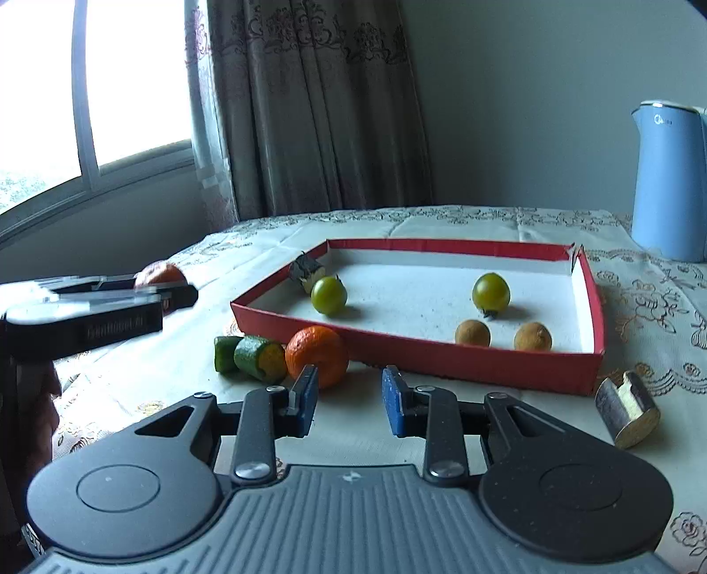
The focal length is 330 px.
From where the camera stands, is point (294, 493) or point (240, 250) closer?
point (294, 493)

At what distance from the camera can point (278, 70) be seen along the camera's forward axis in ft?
2.697

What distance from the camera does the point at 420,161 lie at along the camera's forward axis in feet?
4.297

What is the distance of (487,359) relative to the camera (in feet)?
0.621

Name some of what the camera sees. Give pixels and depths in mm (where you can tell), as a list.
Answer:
- similar block [628, 408]
- mandarin [159, 273]: 206 mm
- blue kettle [669, 186]
- dark block [305, 271]: 354 mm

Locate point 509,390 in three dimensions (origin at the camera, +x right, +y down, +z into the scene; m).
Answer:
(0.103, 0.063, 0.192)

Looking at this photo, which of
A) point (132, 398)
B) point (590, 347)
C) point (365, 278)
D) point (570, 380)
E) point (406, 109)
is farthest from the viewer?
point (406, 109)

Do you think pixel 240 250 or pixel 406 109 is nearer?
pixel 240 250

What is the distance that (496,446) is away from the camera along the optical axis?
0.069m

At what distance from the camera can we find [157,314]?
0.479 feet

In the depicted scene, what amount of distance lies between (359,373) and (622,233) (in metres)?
0.492

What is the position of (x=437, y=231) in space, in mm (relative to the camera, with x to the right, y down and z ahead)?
(138, -101, 515)

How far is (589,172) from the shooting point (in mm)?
849

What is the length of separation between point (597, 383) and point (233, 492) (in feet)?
0.754

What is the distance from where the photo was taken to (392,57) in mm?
1112

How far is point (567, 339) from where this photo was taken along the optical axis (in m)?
0.222

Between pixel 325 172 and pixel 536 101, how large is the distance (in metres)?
0.791

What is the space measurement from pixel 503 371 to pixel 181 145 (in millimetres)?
1082
